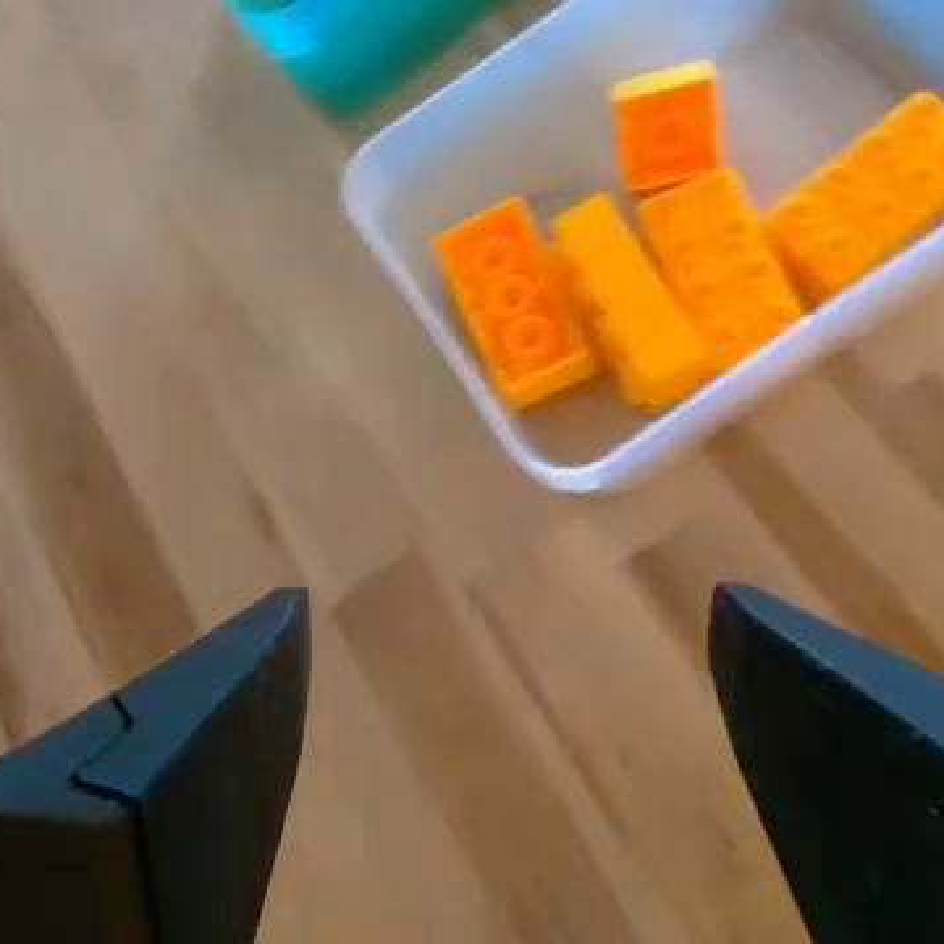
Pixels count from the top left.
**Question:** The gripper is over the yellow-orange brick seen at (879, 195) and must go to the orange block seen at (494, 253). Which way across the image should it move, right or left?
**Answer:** left

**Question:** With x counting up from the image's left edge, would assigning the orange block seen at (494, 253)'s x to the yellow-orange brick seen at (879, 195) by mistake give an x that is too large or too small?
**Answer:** too small

